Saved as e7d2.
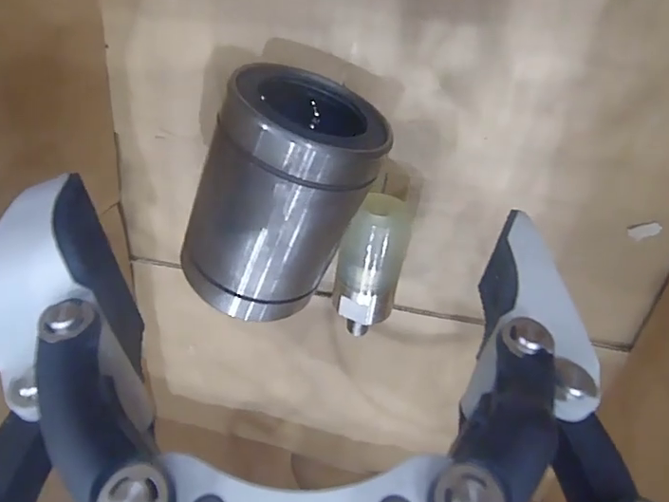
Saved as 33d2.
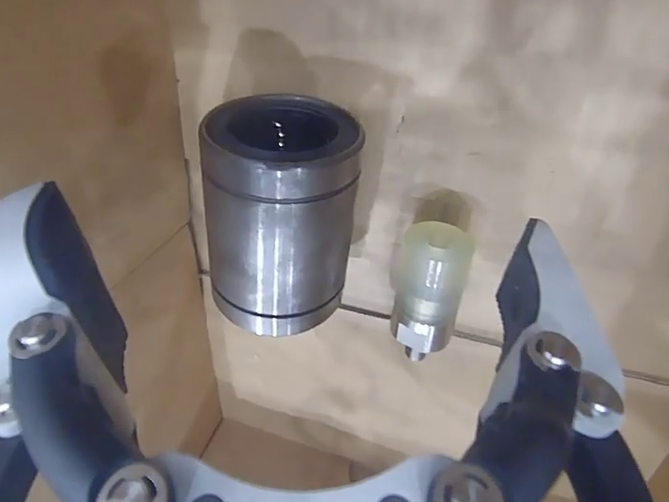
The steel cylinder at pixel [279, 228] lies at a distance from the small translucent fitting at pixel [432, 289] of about 6.9 cm.
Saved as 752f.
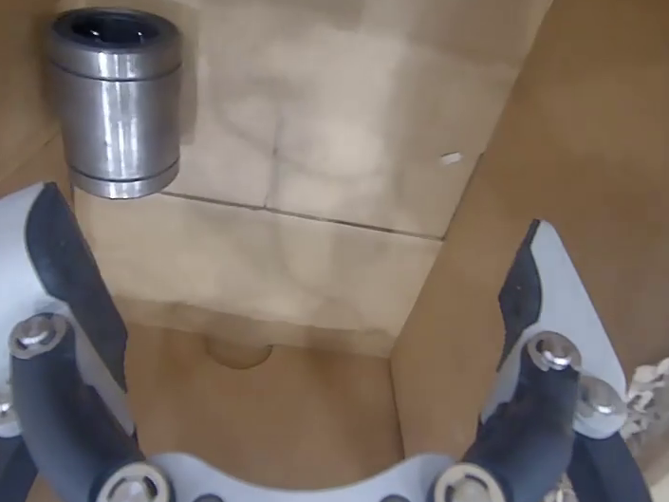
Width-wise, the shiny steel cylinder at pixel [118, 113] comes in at 5.1 cm.
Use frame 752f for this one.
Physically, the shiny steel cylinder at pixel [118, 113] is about 8.1 cm in length.
